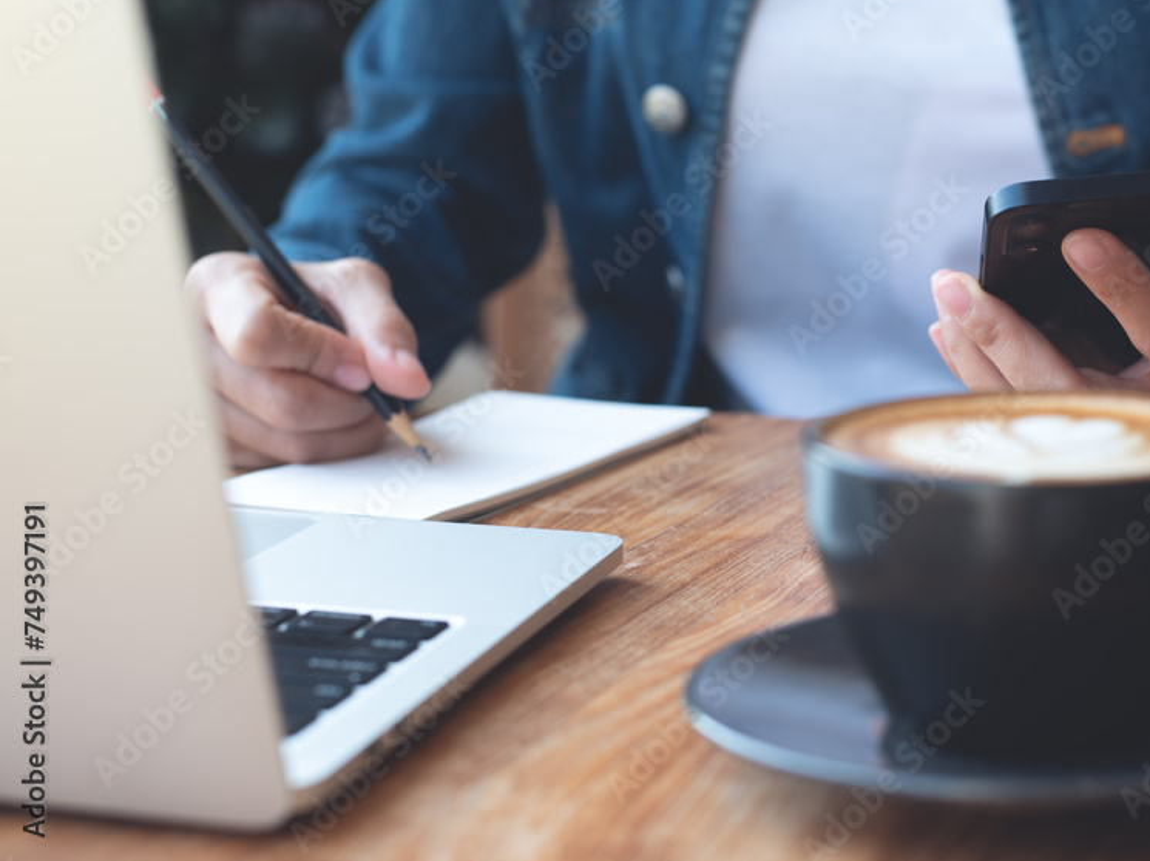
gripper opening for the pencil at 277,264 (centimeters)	0.7
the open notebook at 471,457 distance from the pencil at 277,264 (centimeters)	11.6
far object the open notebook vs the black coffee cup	open notebook
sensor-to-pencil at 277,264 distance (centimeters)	73.1
